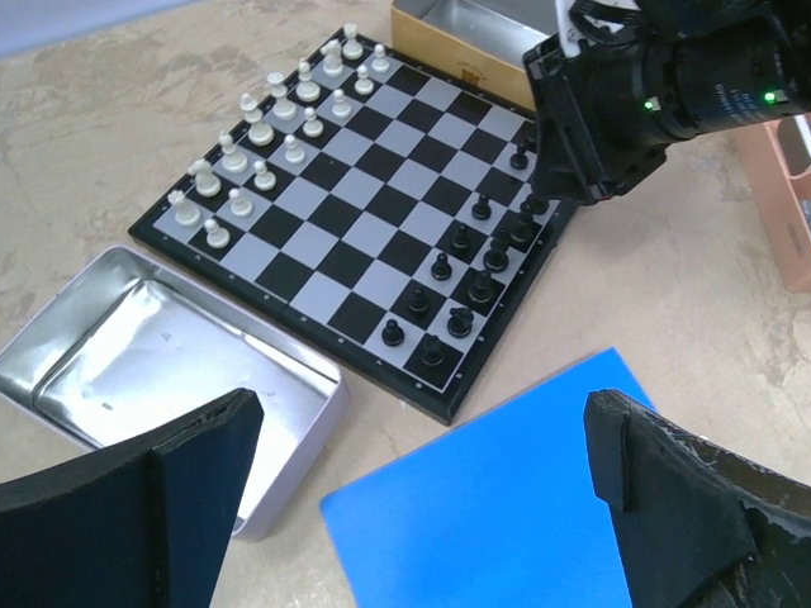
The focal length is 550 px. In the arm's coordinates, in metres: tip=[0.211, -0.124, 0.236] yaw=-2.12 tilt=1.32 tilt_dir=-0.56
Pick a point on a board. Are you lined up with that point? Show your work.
Board: pixel (325, 260)
Where the gripper would land if lowered vertically: (427, 514)
Offset right in the picture ≈ -0.081 m
Offset up in the picture ≈ 0.175 m
Picture right, in the arm's axes = (cos(yaw), sin(yaw)) = (cos(-2.12), sin(-2.12)) = (-0.522, -0.853)
Picture up, in the arm's axes = (-sin(yaw), cos(yaw)) = (0.853, -0.522)
Move = offset right × picture right + offset up × picture up = -0.081 × (-0.522, -0.853) + 0.175 × (0.853, -0.522) = (0.192, -0.022) m
New position = tip + move = (0.211, -0.124) + (0.192, -0.022) = (0.403, -0.146) m
Distance to move = √(0.192² + (-0.022)²) = 0.193 m
Lined up (within 0.02 m)? 0.193 ≥ 0.02, so no
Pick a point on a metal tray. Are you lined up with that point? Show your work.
Metal tray: pixel (138, 345)
Where the gripper would land if lowered vertically: (427, 514)
Offset right in the picture ≈ -0.207 m
Offset up in the picture ≈ 0.109 m
Picture right, in the arm's axes = (cos(yaw), sin(yaw)) = (cos(-2.12), sin(-2.12)) = (-0.522, -0.853)
Picture up, in the arm's axes = (-sin(yaw), cos(yaw)) = (0.853, -0.522)
Move = offset right × picture right + offset up × picture up = -0.207 × (-0.522, -0.853) + 0.109 × (0.853, -0.522) = (0.201, 0.120) m
New position = tip + move = (0.211, -0.124) + (0.201, 0.120) = (0.412, -0.004) m
Distance to move = √(0.201² + 0.120²) = 0.234 m
Lined up (within 0.02 m)? 0.234 ≥ 0.02, so no
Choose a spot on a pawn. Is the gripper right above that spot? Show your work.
Pawn: pixel (216, 233)
Where the gripper would land if lowered vertically: (427, 514)
Offset right in the picture ≈ -0.162 m
Offset up in the picture ≈ 0.190 m
Picture right, in the arm's axes = (cos(yaw), sin(yaw)) = (cos(-2.12), sin(-2.12)) = (-0.522, -0.853)
Picture up, in the arm's axes = (-sin(yaw), cos(yaw)) = (0.853, -0.522)
Move = offset right × picture right + offset up × picture up = -0.162 × (-0.522, -0.853) + 0.190 × (0.853, -0.522) = (0.247, 0.039) m
New position = tip + move = (0.211, -0.124) + (0.247, 0.039) = (0.458, -0.085) m
Distance to move = √(0.247² + 0.039²) = 0.250 m
Lined up (within 0.02 m)? 0.250 ≥ 0.02, so no
